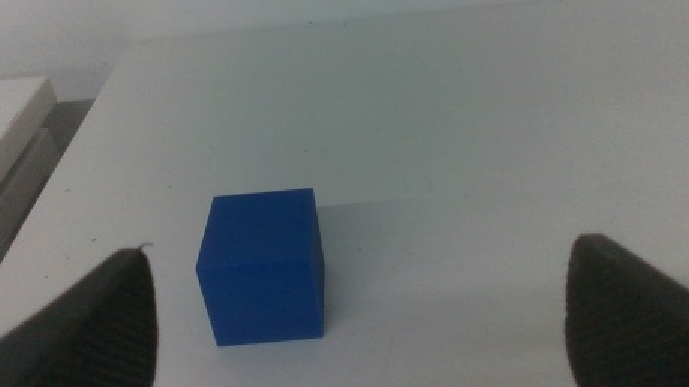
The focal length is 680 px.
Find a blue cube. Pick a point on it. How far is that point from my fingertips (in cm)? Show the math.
Where the fingertips would meet: pixel (360, 294), depth ≈ 11.9 cm
Blue cube: pixel (259, 267), depth ≈ 28.8 cm
Forward = object depth - fingertip depth = 28.8 - 11.9 = 16.9 cm
Right of the fingertips ≈ -3.7 cm
Down from the fingertips ≈ 3.3 cm
Distance = √(forward² + right² + down²) = √(16.9² + (-3.7)² + 3.3²) = 17.6 cm
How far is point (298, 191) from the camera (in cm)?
32.5
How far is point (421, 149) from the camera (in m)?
0.439
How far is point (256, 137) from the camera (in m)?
0.472
